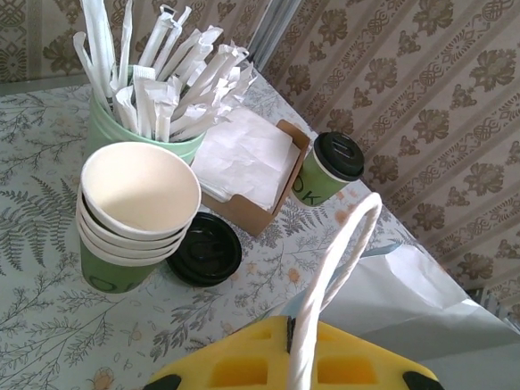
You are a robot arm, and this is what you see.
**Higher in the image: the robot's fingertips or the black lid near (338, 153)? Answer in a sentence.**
In the image, the black lid near (338, 153) appears higher than the robot's fingertips.

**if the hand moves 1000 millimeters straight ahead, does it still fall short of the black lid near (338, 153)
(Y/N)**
N.

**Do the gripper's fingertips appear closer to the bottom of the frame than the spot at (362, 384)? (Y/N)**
N.

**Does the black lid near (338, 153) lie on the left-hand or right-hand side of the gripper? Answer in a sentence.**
Horizontally, the black lid near (338, 153) is offset from the gripper to the right.

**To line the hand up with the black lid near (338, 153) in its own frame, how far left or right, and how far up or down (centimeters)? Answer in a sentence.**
Move the gripper 7.5 centimeters to the right and 7.8 centimeters down.

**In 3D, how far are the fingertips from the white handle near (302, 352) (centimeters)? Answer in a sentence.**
The white handle near (302, 352) lies roughly 2.5 centimeters from the fingertips.

